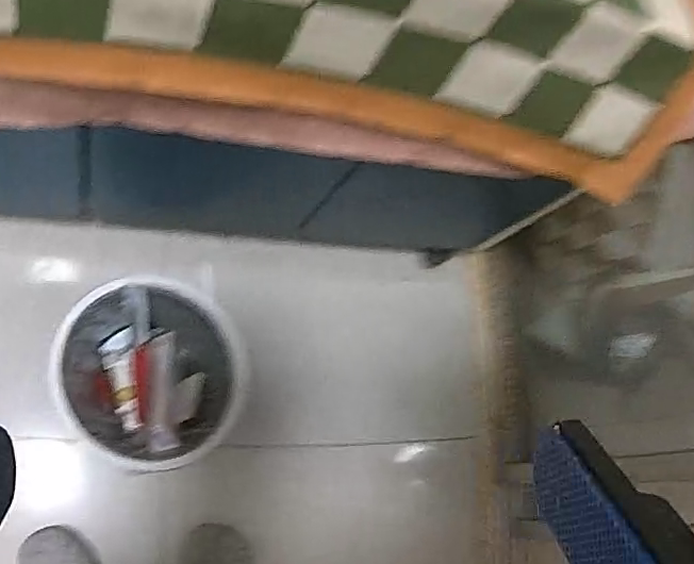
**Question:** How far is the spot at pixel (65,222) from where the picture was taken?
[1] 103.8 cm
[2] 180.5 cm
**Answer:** 1

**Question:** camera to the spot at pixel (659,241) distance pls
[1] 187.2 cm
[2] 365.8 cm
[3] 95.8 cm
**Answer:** 3

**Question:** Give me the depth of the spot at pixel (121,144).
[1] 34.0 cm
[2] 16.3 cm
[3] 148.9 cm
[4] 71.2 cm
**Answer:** 4

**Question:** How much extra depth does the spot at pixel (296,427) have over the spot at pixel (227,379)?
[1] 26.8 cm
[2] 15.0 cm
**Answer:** 1

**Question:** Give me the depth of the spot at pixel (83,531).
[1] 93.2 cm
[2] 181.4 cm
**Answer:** 1

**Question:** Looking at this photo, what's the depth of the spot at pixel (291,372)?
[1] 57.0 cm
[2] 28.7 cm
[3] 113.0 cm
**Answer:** 3

